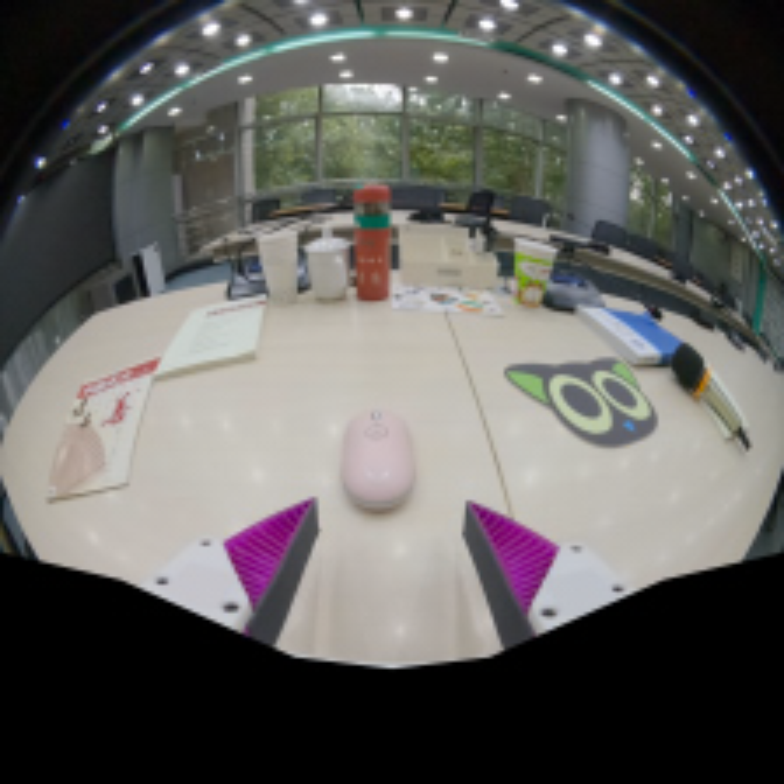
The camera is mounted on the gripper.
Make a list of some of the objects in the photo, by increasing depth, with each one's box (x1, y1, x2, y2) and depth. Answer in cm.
pink computer mouse: [343, 410, 413, 511]; 24.5 cm
cat face mouse pad: [504, 357, 658, 448]; 33.0 cm
blue and white book: [578, 308, 682, 364]; 45.0 cm
red bottle: [354, 186, 392, 301]; 48.3 cm
white cup: [256, 231, 298, 304]; 49.0 cm
white lidded mug: [304, 228, 350, 301]; 49.4 cm
colorful sticker sheet: [392, 284, 504, 315]; 56.9 cm
beige box: [399, 224, 497, 287]; 63.9 cm

